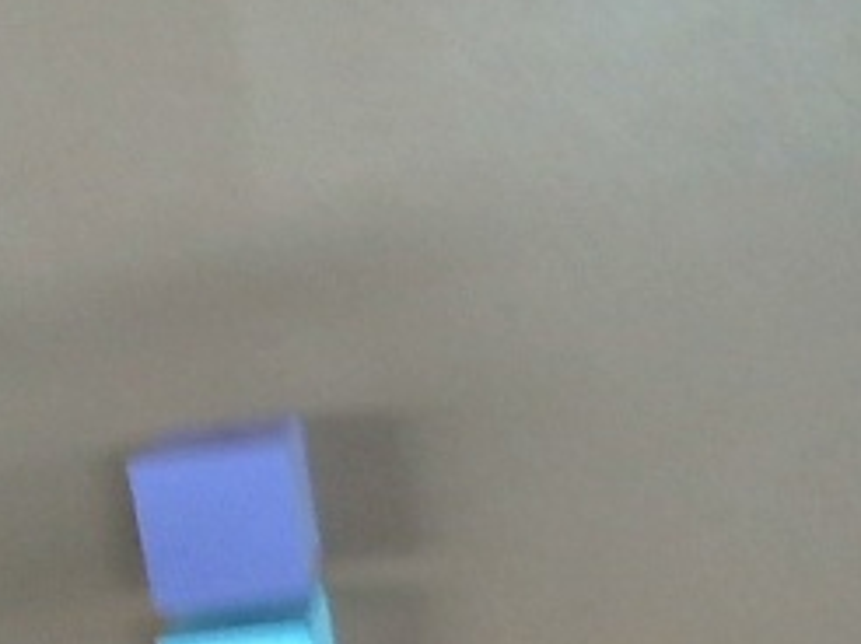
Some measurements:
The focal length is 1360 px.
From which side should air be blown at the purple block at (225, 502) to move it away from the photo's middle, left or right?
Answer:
right
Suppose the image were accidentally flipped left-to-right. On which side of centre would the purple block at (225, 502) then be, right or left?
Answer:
right
